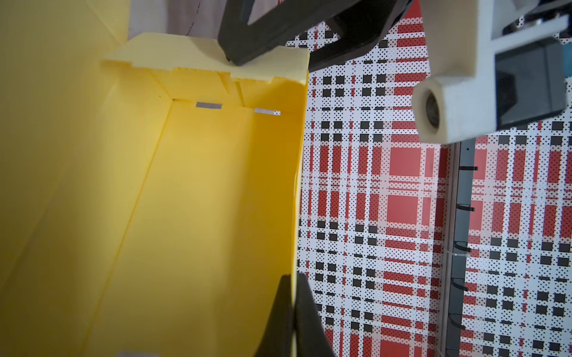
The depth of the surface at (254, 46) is 9.1 cm.
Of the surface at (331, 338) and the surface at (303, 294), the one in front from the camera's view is the surface at (303, 294).
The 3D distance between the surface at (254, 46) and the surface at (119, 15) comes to 7.7 cm.
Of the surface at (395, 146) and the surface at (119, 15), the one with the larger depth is the surface at (395, 146).
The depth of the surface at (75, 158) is 8.7 cm.
